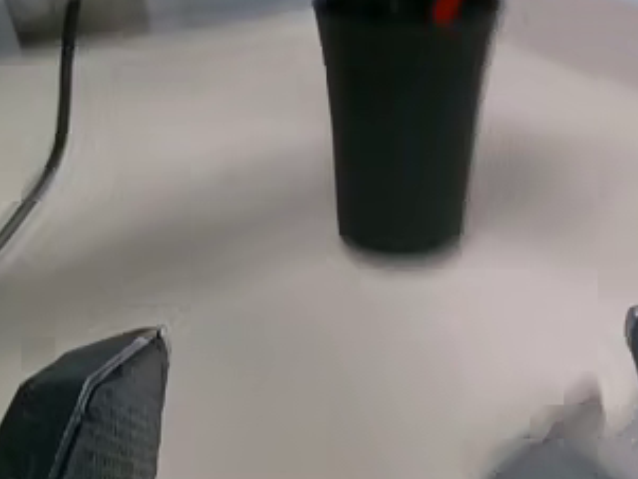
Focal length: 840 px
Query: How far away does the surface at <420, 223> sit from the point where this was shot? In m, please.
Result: Roughly 0.378 m from the viewpoint.
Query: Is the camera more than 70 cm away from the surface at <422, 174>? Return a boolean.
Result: False
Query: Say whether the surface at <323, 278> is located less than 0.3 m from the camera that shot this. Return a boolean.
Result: False
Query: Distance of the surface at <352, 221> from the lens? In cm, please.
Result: 38.5 cm, roughly.
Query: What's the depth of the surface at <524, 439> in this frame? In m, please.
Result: 0.282 m.
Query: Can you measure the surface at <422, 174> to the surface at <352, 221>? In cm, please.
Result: About 4.0 cm, straight-line.
